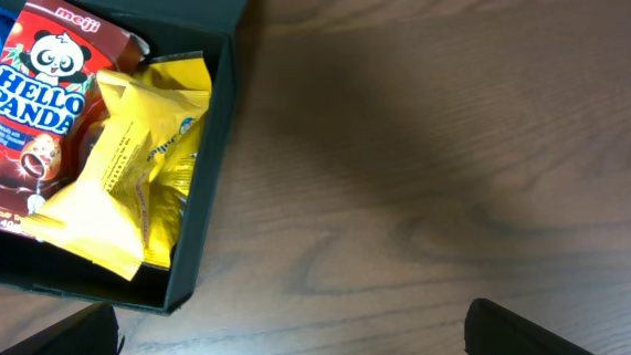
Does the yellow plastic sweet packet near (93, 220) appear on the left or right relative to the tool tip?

With respect to the fingers, the yellow plastic sweet packet near (93, 220) is located on the left.

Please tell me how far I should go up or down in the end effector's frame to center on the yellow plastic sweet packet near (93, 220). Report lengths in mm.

The up/down move of the end effector in its own frame that lines it up with the yellow plastic sweet packet near (93, 220) is 20 mm down.

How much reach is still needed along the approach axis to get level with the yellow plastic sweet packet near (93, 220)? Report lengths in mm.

The yellow plastic sweet packet near (93, 220) lies ahead of the gripper tips, along the gripper axis, by 98 mm.

